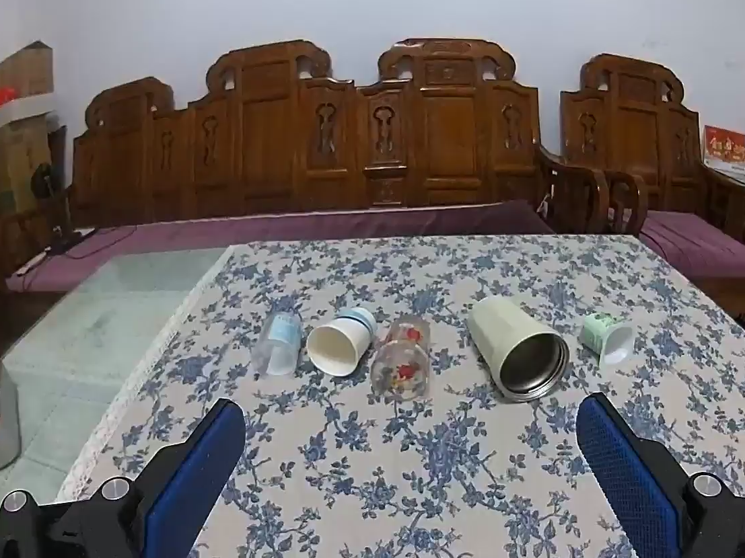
(1) If I tell you to grab whichever is farther right in the image, which do you take, the small plastic bottle at [276, 353] or the steel-lined cup at [526, 355]?
Solution: The steel-lined cup.
(2) Starting at the small plastic bottle at [276, 353] in the picture, which direction, left or right, leads horizontally to the steel-lined cup at [526, 355]?
Solution: Right.
